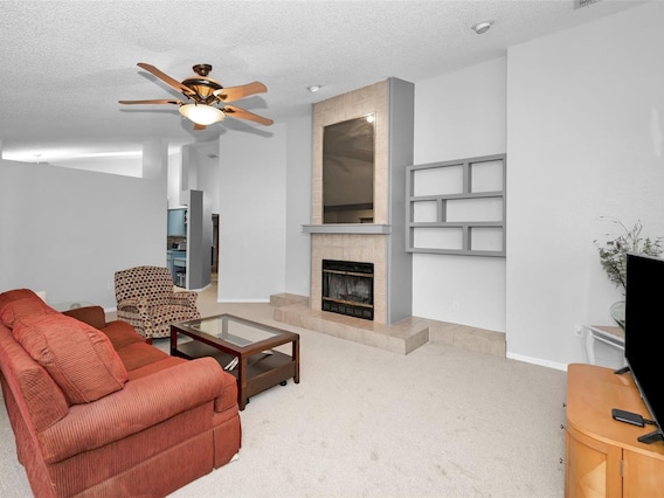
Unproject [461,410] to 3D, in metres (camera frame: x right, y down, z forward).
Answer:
(0.94, 1.18, 2.64)

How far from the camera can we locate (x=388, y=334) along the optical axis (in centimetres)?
401

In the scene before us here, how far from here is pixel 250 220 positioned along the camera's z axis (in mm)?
6592

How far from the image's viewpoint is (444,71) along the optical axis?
435 cm

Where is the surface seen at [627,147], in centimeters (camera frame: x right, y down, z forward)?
(251, -86, 315)

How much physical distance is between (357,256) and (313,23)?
269 centimetres

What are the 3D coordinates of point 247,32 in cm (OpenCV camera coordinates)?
(-75, -190, 309)

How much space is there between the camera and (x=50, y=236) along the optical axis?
534 cm

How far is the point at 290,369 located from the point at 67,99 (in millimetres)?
4163

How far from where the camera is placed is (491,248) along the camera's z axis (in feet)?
13.6

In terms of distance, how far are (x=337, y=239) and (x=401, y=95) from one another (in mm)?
2013

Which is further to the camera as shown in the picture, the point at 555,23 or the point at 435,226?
the point at 435,226

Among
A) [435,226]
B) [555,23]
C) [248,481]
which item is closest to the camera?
[248,481]

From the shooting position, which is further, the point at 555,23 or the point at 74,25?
the point at 555,23

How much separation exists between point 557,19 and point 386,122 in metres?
1.83

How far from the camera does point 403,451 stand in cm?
212

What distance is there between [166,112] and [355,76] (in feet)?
9.18

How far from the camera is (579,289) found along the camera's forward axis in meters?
3.38

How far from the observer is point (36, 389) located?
51.5 inches

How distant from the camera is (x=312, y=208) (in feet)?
17.2

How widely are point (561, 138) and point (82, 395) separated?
411cm

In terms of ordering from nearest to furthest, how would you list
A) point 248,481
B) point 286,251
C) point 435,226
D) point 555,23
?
point 248,481 → point 555,23 → point 435,226 → point 286,251

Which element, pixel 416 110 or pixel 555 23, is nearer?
pixel 555 23
